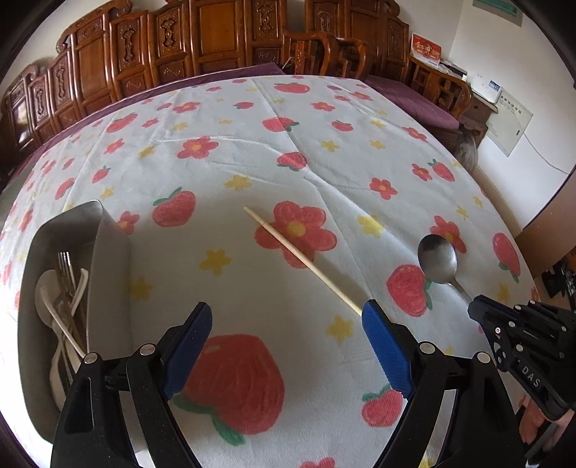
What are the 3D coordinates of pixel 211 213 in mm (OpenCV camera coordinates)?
(-73, -30, 203)

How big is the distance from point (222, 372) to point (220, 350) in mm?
17

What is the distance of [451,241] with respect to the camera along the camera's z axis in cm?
20.7

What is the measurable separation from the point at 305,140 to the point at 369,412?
0.309 meters

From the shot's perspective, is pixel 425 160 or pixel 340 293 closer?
pixel 340 293

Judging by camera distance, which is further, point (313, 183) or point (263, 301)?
point (313, 183)

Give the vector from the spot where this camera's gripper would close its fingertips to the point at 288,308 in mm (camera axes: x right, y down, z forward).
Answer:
(1, 13, 31)

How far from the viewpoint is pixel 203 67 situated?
0.780 m

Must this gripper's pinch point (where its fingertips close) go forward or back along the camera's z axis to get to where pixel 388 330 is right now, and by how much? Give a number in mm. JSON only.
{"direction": "back", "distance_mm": 44}

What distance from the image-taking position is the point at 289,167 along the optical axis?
0.244 metres

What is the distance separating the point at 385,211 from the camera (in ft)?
0.720

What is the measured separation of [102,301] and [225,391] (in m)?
0.106

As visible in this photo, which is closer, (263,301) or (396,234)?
(263,301)

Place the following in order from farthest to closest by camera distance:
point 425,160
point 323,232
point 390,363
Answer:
point 425,160 → point 323,232 → point 390,363

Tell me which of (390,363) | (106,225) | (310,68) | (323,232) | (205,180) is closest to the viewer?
(390,363)

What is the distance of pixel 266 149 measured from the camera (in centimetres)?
26.0

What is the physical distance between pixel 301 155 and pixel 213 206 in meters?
0.125

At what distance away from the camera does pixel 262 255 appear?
0.601 ft

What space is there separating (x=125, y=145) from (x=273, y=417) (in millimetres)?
414

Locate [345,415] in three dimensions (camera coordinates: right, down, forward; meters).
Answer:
(0.041, 0.121, 0.119)

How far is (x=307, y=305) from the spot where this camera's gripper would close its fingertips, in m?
0.038

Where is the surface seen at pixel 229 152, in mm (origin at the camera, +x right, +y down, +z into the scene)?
(-72, -116, 254)

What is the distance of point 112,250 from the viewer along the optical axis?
138mm

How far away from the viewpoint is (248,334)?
0.149 m

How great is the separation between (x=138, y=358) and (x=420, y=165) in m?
0.376

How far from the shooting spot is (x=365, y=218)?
212mm

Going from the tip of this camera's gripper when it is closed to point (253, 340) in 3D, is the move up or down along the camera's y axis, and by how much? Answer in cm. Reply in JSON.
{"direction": "down", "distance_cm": 3.3}
